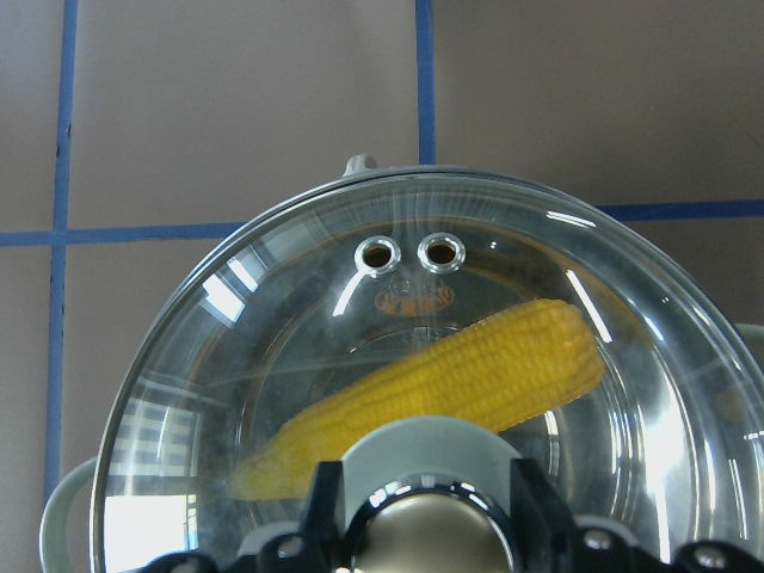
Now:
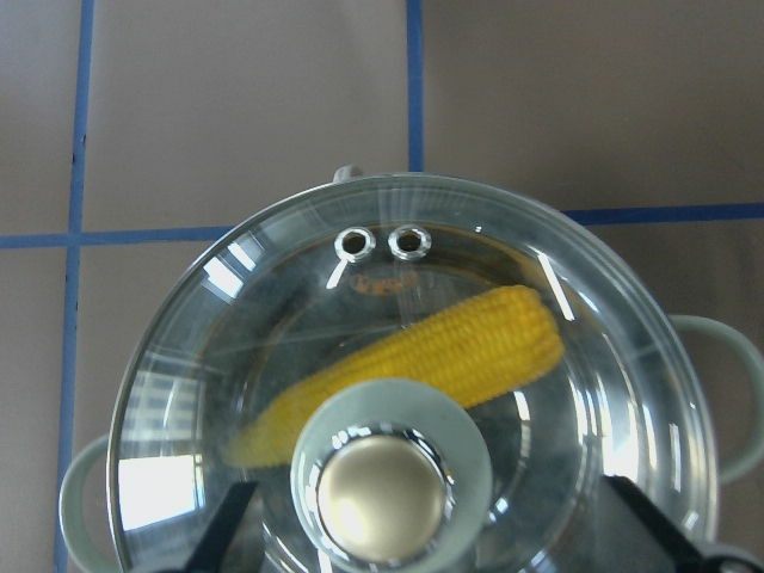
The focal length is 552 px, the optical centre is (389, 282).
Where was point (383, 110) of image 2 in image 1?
[391, 98]
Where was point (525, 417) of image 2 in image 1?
[553, 432]
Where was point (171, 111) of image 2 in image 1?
[162, 99]
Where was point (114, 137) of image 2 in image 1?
[101, 128]
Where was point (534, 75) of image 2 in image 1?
[551, 61]
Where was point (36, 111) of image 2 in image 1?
[17, 100]
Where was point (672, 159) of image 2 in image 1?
[699, 151]
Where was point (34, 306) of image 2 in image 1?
[16, 309]
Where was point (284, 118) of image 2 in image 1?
[284, 107]
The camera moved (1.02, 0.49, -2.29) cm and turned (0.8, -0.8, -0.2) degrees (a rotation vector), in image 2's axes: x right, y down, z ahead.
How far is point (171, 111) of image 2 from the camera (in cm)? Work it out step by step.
Same point in image 1: (162, 99)
Lens distortion: small
With the camera's turn undone = (162, 99) rotated by (-0.8, 0.8, 0.2) degrees = (173, 108)
Parallax in y = 108 - 111 = -3 px, too small to triangulate
Depth ≈ 39.3 cm
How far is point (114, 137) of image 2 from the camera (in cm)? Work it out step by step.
Same point in image 1: (101, 128)
Lens distortion: small
With the camera's turn undone = (101, 128) rotated by (-0.8, 0.8, 0.2) degrees = (112, 136)
Parallax in x = 112 - 114 = -2 px, too small to triangulate
Depth ≈ 39.5 cm
